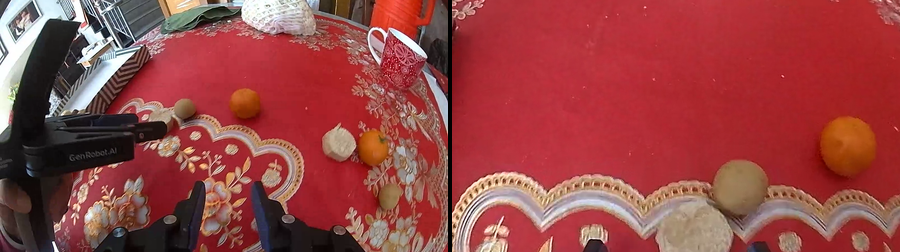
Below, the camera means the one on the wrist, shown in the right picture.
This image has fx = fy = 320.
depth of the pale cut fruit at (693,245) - 12.2 centimeters
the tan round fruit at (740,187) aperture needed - 2.3 centimeters
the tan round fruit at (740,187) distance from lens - 13.1 centimeters
